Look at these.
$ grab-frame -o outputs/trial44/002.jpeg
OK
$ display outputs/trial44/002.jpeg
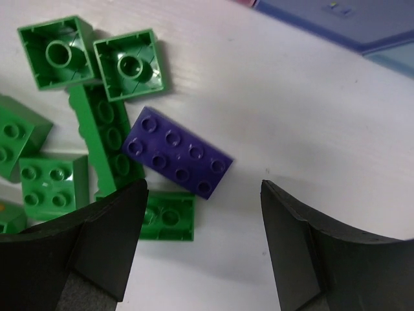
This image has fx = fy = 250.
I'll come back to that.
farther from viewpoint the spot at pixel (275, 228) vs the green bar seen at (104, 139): the green bar seen at (104, 139)
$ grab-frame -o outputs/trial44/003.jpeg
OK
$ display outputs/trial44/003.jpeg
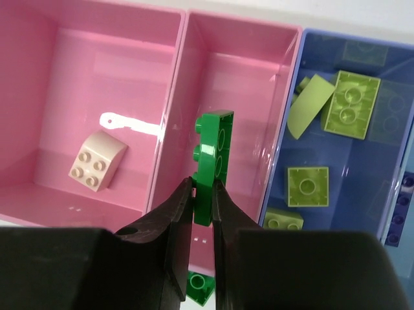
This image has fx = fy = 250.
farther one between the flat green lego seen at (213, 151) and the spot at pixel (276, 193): the spot at pixel (276, 193)
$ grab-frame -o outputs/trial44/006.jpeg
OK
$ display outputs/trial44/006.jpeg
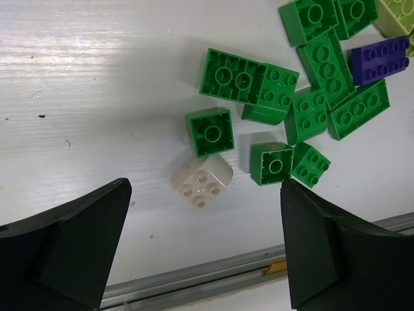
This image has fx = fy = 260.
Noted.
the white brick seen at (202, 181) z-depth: 20.6 centimeters
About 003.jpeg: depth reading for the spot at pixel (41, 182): 25.3 centimeters
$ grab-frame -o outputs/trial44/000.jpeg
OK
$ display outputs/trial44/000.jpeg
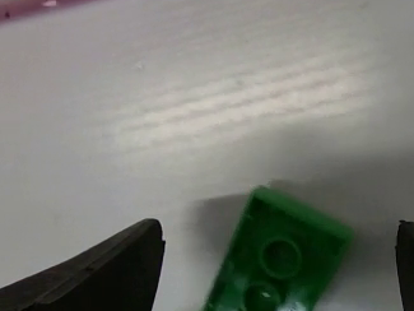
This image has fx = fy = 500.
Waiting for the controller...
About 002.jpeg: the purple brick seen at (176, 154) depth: 15.1 centimeters
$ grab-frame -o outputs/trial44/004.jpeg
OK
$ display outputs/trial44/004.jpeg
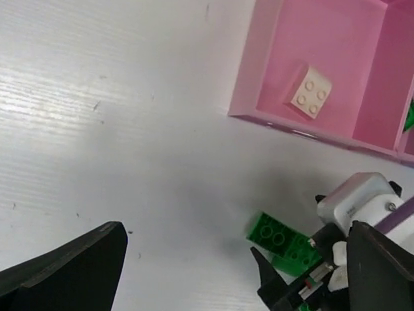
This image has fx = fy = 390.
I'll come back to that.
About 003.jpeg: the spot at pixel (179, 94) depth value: 17.6 centimeters
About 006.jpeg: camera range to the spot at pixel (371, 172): 28.6 centimeters
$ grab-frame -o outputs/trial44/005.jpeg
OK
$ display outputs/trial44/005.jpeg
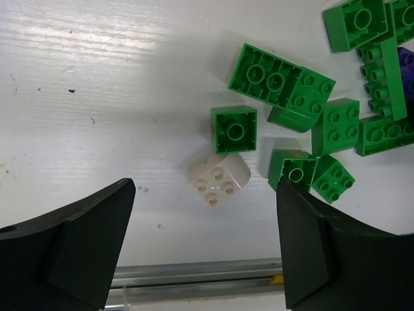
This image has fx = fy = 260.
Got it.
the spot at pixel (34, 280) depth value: 7.1 centimeters
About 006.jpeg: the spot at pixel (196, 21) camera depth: 18.5 centimeters
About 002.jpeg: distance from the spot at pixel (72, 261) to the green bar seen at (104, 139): 8.0 centimeters
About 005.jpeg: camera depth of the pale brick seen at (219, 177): 20.2 centimeters
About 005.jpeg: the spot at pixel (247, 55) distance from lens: 17.4 centimeters
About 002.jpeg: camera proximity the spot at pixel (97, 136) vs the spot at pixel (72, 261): the spot at pixel (72, 261)
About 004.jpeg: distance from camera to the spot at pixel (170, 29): 36.9 centimeters
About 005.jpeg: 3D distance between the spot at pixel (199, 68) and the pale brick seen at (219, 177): 8.4 centimeters
